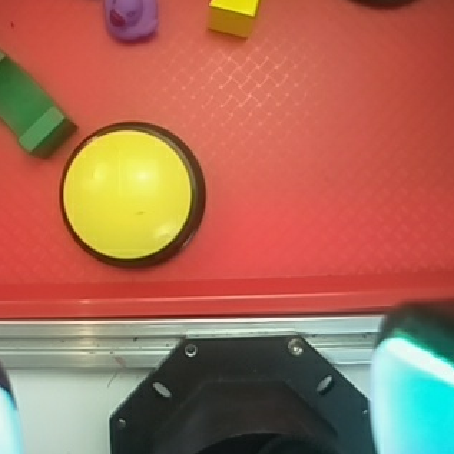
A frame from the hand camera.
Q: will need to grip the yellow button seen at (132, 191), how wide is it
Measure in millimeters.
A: 79mm
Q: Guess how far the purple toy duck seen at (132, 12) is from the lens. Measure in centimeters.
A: 26.6cm
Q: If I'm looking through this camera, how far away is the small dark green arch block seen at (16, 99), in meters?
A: 0.276m
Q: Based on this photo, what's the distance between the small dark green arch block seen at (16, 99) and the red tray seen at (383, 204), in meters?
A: 0.229m
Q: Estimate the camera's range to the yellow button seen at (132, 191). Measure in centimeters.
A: 25.5cm
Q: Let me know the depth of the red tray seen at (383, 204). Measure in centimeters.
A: 28.7cm
